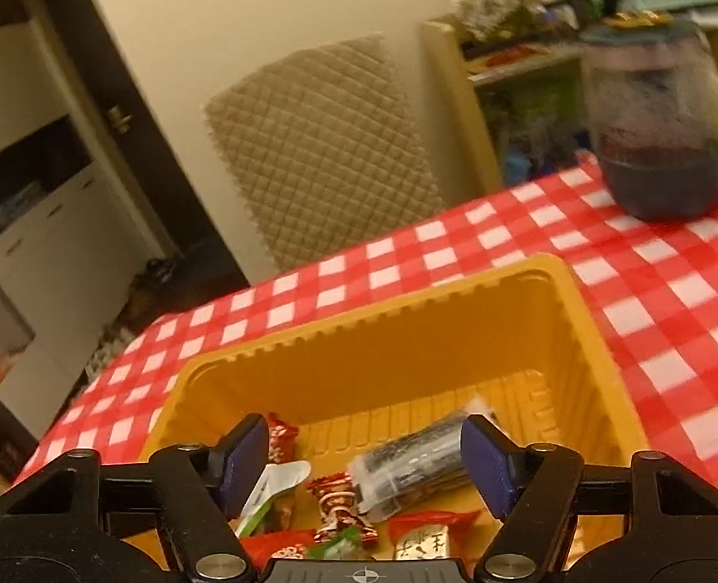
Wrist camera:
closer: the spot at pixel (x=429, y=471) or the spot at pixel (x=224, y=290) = spot at pixel (x=429, y=471)
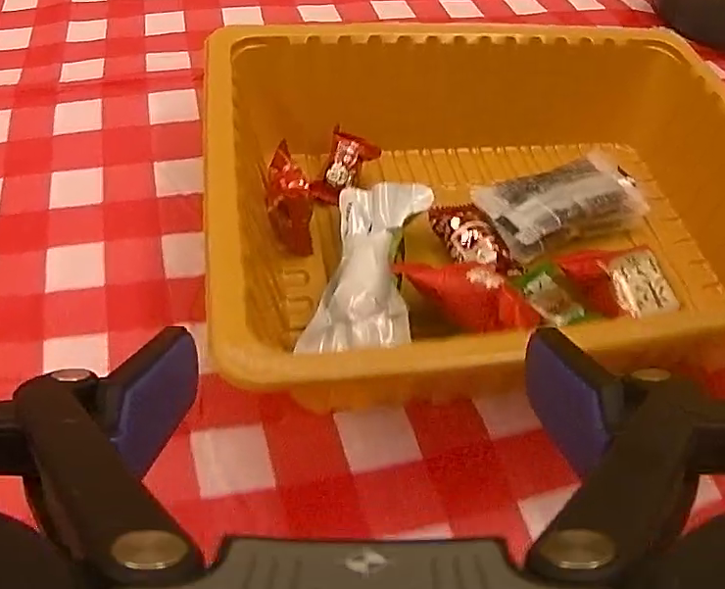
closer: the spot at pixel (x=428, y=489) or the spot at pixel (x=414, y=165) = spot at pixel (x=428, y=489)
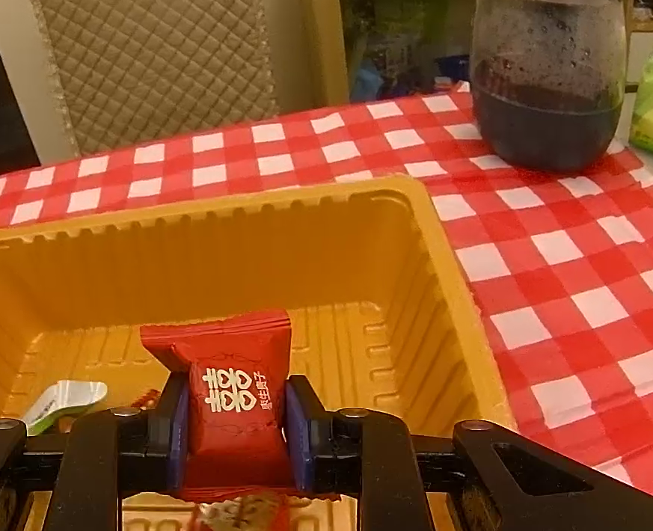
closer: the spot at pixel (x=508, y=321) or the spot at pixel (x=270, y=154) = spot at pixel (x=508, y=321)
